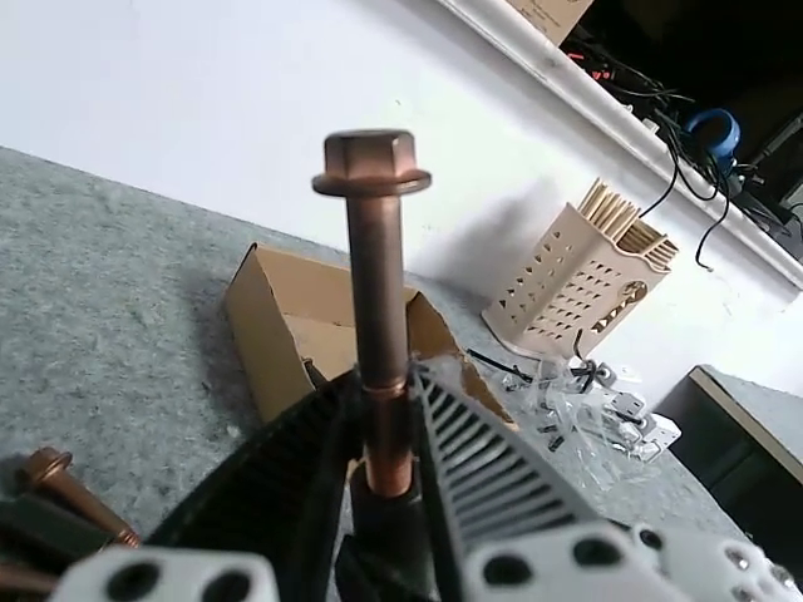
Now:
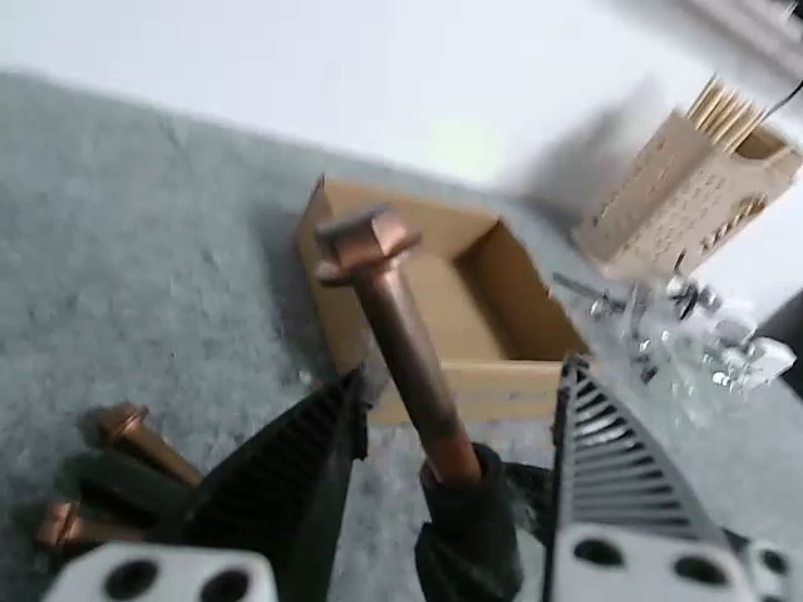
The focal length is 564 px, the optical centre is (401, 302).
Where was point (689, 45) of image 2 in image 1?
[578, 154]
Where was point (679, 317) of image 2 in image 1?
[580, 391]
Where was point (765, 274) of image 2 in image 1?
[653, 358]
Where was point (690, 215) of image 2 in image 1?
[584, 299]
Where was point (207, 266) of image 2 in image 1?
[135, 324]
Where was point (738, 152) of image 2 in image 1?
[621, 242]
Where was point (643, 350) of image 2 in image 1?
[549, 420]
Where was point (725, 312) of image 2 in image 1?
[619, 388]
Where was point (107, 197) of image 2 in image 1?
[34, 253]
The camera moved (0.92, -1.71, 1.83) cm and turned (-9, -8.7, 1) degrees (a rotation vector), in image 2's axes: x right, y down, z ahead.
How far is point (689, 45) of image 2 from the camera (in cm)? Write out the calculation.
Match in image 1: (578, 154)
Lens distortion: small
Corrected for the turn = (578, 154) rotated by (9, 8.7, -1) degrees = (688, 37)
Disparity in y = 37 - 45 = -8 px, too small to triangulate
Depth: about 54.4 cm
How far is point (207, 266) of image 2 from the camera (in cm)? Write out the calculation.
Match in image 1: (135, 324)
Lens distortion: small
Corrected for the turn = (135, 324) rotated by (9, 8.7, -1) degrees = (232, 240)
Disparity in y = 240 - 266 = -26 px
Pixels from centre = 240 - 302 = -62 px
Depth = (focal length * move down - pixels from centre * move ahead) / disparity = (564 * (-1.71) - (-62) * 1.83) / (-26) = (-964.44 - (-113.46)) / (-26) = -850.98 / (-26) = 32.7 cm
